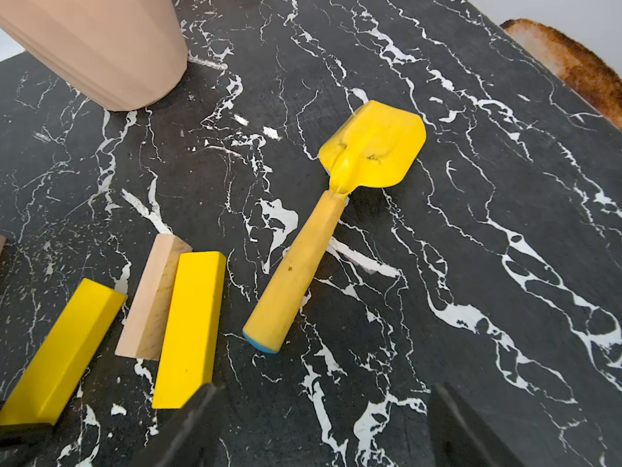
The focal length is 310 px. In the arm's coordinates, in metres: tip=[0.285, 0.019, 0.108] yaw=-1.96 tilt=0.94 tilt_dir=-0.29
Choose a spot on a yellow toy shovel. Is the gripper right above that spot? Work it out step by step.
Yellow toy shovel: at (326, 228)
Spot straight below the gripper: (351, 394)
Gap right in the picture ≈ -0.010 m
Gap up in the picture ≈ 0.089 m
Picture right, in the arm's axes = (cos(yaw), sin(yaw)) = (cos(-1.96), sin(-1.96)) = (-0.379, -0.925)
Picture up, in the arm's axes = (-sin(yaw), cos(yaw)) = (0.925, -0.379)
Move = gap right * picture right + gap up * picture up = -0.010 * (-0.379, -0.925) + 0.089 * (0.925, -0.379) = (0.086, -0.024) m
Goal = tip + move = (0.285, 0.019) + (0.086, -0.024) = (0.371, -0.005) m
Length of the move = sqrt(0.086^2 + (-0.024)^2) = 0.089 m
Lined up (within 0.02 m)? 0.089 >= 0.02, so no
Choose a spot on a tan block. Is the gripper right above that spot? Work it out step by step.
Tan block: at (154, 297)
Spot straight below the gripper: (351, 394)
Gap right in the picture ≈ -0.124 m
Gap up in the picture ≈ 0.051 m
Picture right, in the arm's axes = (cos(yaw), sin(yaw)) = (cos(-1.96), sin(-1.96)) = (-0.379, -0.925)
Picture up, in the arm's axes = (-sin(yaw), cos(yaw)) = (0.925, -0.379)
Move = gap right * picture right + gap up * picture up = -0.124 * (-0.379, -0.925) + 0.051 * (0.925, -0.379) = (0.094, 0.095) m
Goal = tip + move = (0.285, 0.019) + (0.094, 0.095) = (0.379, 0.114) m
Length of the move = sqrt(0.094^2 + 0.095^2) = 0.134 m
Lined up (within 0.02 m)? 0.134 >= 0.02, so no
